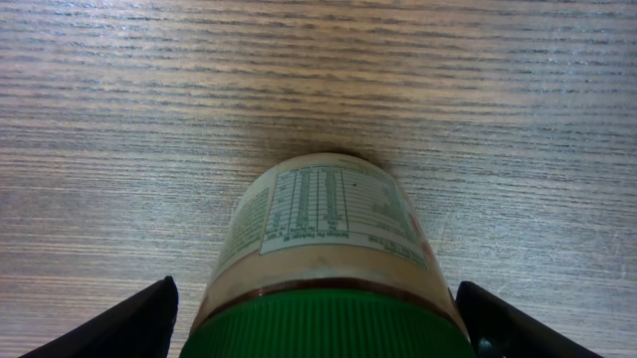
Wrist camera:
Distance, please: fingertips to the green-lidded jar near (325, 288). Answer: 3.6 centimeters
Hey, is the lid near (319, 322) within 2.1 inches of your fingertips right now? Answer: yep
